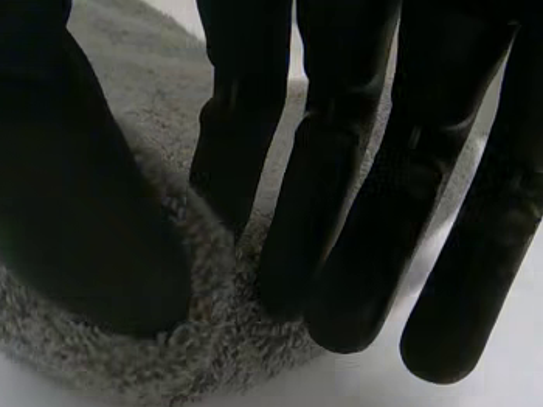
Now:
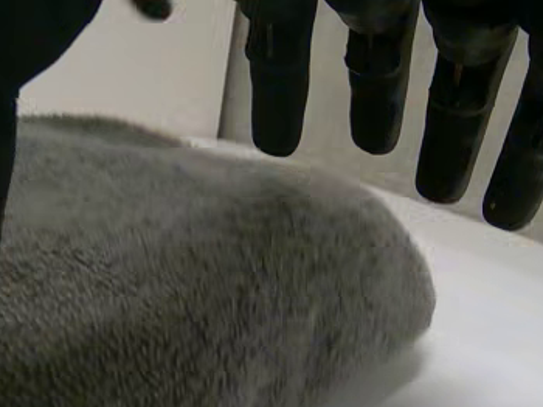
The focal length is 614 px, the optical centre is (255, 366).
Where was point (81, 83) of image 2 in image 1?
out of view
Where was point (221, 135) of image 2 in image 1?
out of view
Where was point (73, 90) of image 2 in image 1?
out of view
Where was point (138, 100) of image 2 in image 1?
out of view
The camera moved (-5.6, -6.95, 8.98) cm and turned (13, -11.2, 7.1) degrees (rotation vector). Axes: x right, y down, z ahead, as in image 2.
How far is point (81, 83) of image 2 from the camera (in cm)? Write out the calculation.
Match in image 1: out of view, so can't triangulate
Depth ≈ 68.5 cm
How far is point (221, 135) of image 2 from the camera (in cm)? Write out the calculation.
Match in image 1: out of view, so can't triangulate
Depth ≈ 85.3 cm
